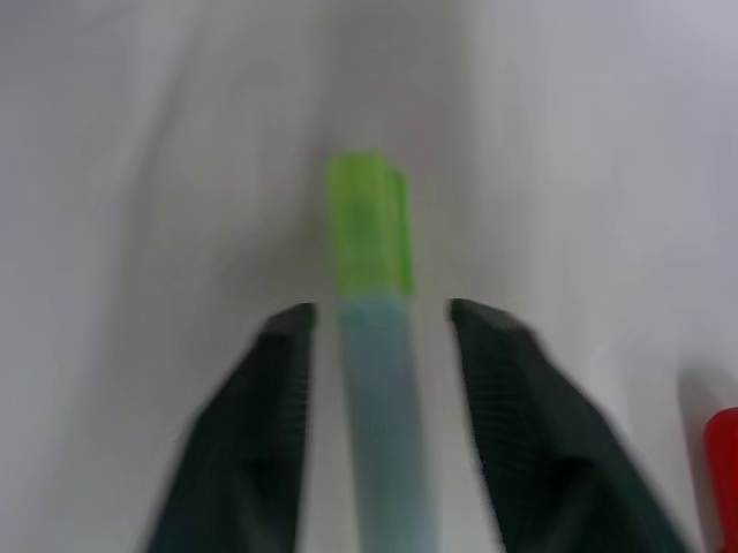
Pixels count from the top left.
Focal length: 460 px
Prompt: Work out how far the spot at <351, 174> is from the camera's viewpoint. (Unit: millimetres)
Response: 106mm

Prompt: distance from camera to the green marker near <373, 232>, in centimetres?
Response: 10.2cm

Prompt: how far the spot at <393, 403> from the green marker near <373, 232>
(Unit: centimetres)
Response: 3.8cm

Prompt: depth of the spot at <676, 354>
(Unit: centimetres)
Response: 12.6cm

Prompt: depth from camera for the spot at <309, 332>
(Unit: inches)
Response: 3.3in

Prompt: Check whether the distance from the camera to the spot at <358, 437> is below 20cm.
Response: Yes

